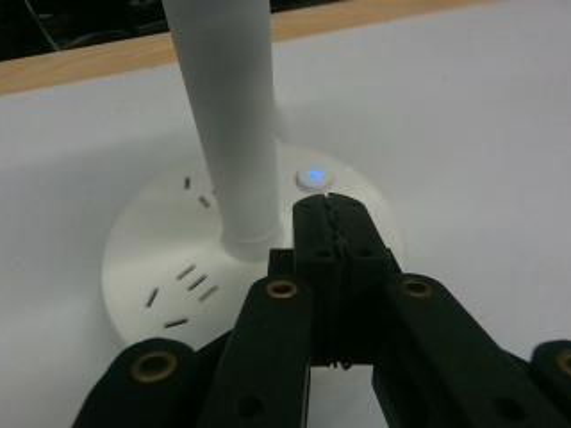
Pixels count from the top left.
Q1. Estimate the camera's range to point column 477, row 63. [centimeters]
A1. around 28.7 cm

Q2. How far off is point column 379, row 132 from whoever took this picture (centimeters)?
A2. around 23.7 cm

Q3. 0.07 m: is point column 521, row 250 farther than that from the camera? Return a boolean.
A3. true

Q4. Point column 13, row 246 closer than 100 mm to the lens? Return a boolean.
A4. false

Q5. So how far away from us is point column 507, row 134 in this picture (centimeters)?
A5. around 23.4 cm

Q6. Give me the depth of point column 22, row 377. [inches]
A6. around 5.8 in

